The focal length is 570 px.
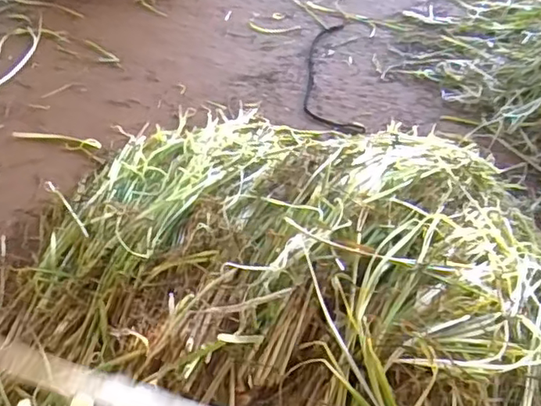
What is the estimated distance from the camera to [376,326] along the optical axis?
0.714 meters

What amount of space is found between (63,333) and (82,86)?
77.8cm

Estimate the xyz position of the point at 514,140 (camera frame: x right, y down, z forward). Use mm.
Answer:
(546, -141, 1268)

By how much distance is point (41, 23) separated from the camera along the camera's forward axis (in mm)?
1631

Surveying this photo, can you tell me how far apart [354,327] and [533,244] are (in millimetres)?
479

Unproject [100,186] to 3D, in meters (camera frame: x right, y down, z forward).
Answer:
(-0.331, -0.031, 1.106)

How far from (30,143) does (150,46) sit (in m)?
0.460

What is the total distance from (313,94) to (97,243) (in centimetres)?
69.1

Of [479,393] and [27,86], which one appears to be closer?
[479,393]

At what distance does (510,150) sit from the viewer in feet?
4.119

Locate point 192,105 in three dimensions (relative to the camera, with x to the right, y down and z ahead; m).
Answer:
(-0.186, -0.234, 1.356)

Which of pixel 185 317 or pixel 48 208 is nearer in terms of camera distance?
pixel 185 317

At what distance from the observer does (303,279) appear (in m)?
0.737

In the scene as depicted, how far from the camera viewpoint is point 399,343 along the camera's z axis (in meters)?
0.704

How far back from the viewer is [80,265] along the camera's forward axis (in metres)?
0.911

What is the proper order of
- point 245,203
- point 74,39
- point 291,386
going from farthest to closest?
point 74,39
point 245,203
point 291,386

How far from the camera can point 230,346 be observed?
687 millimetres

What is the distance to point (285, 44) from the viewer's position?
158.6 centimetres

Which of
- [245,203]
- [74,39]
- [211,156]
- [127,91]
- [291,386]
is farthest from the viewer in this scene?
[74,39]

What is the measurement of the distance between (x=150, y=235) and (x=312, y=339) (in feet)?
1.067

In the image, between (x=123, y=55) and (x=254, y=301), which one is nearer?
(x=254, y=301)

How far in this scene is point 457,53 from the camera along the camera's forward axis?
5.033ft

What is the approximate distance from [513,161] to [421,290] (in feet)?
2.017
